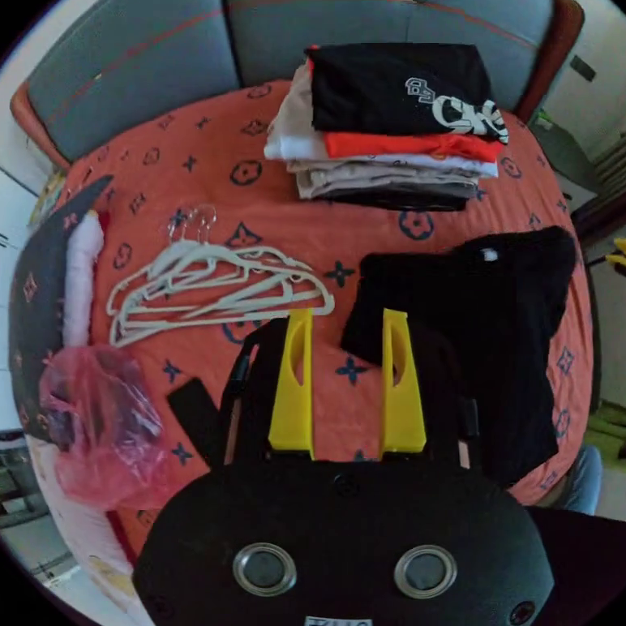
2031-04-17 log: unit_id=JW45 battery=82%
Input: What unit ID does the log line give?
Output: The log line gives the unit ID as JW45.
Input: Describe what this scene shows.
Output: A bed with a patterned orange-red sheet and a grey headboard is seen through a wide-angle lens. On it are a stack of folded clothes, some white hangers, a black garment and a pink plastic bag. A black gripper with two yellow fingers reaches in from the bottom.
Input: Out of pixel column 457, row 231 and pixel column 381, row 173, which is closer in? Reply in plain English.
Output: Should be pixel column 381, row 173.
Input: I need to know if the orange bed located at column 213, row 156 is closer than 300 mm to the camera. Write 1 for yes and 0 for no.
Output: 0
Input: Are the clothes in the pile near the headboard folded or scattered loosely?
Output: Folded and stacked
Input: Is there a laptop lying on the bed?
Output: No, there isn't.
